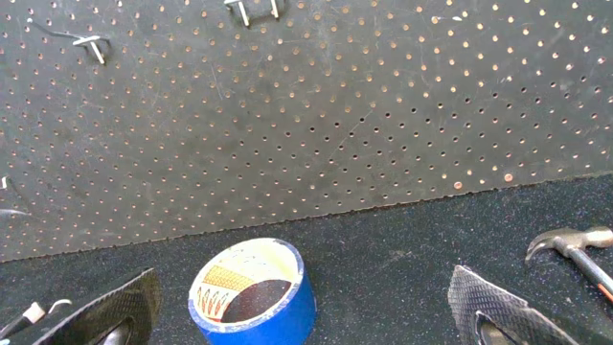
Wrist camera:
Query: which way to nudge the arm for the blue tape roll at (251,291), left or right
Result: Left
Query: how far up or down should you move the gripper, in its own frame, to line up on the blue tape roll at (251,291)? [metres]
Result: 0.161 metres down
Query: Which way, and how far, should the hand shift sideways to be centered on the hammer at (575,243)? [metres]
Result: 0.211 metres right
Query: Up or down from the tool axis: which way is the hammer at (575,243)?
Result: Down
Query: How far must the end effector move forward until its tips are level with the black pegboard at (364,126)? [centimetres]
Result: Roughly 23.0 centimetres
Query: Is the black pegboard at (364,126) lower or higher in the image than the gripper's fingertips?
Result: Higher
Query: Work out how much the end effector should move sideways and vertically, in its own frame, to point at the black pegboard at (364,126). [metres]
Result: 0.055 metres right, 0.032 metres down
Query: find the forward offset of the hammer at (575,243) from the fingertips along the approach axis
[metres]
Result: Roughly 0.121 metres
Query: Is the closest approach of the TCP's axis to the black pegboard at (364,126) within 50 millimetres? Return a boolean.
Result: False
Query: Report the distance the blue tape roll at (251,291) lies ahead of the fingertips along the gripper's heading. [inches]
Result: Roughly 5.2 inches
